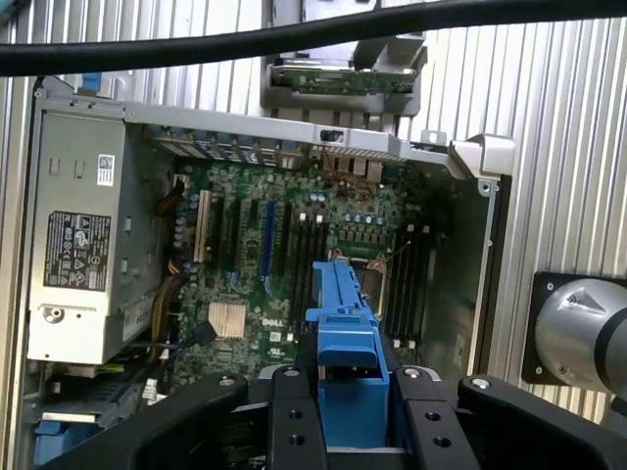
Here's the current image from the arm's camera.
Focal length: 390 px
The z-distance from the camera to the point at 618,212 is 21.3 inches.
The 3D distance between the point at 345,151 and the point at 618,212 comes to 17.3 inches.
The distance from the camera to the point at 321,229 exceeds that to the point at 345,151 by 4.4 inches.
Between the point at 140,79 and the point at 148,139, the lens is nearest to the point at 148,139.
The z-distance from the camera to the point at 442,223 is 18.6 inches.
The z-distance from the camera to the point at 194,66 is 18.9 inches.
